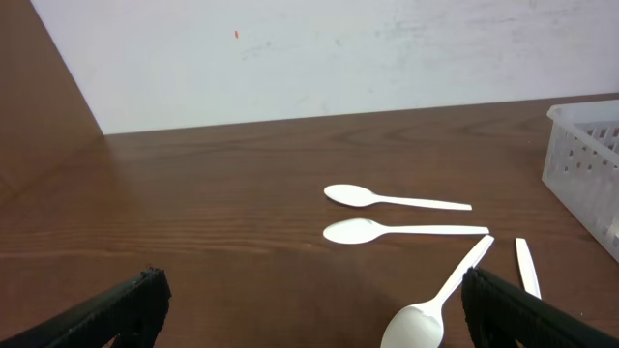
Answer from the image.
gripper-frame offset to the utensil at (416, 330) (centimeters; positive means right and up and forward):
8, -14, 9
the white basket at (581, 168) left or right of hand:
right
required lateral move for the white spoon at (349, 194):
right
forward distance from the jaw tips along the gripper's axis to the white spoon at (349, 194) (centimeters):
26
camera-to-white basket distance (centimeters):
30
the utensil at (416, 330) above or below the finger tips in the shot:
below
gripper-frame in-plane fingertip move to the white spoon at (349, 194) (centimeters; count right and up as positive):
5, -12
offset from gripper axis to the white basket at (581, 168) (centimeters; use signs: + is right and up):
26, -5
